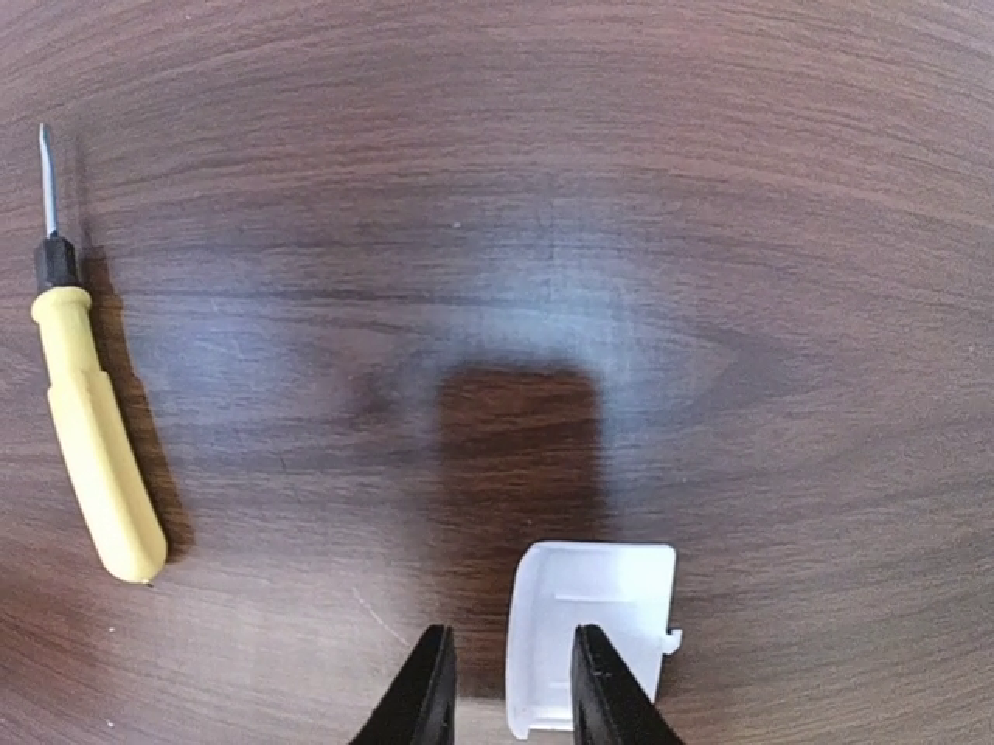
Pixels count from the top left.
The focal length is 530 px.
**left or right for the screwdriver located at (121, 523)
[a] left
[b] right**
a

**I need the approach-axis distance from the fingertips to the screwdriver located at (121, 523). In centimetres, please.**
1.6cm

